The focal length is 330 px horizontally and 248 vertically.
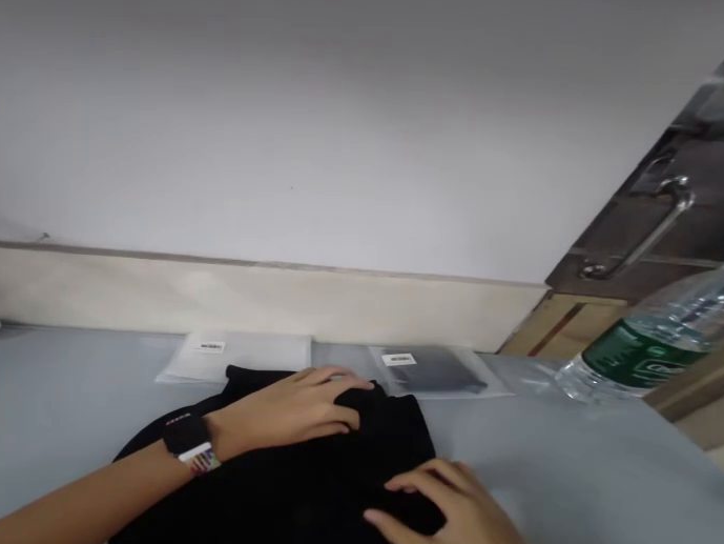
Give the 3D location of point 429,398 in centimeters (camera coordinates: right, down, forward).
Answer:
(9.6, 24.3, 46.9)

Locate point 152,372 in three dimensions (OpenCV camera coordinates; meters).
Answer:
(-0.295, 0.184, 0.408)

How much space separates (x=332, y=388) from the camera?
34.1 cm

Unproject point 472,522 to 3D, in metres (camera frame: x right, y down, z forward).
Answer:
(0.091, 0.272, 0.251)

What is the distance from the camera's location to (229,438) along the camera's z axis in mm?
254

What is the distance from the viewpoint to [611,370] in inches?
20.12

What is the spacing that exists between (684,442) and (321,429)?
55.6 centimetres

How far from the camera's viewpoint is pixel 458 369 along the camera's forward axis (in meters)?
0.554

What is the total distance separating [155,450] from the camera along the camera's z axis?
220 millimetres

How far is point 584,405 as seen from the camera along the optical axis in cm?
53.7

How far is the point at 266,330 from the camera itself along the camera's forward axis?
0.530 m

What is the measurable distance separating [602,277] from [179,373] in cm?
77.9

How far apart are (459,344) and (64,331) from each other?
682mm

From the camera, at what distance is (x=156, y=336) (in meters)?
0.485

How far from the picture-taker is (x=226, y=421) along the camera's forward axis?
0.265m

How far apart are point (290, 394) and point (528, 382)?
44.3 cm

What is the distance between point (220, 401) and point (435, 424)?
28.4cm

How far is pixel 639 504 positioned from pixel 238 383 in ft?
1.639
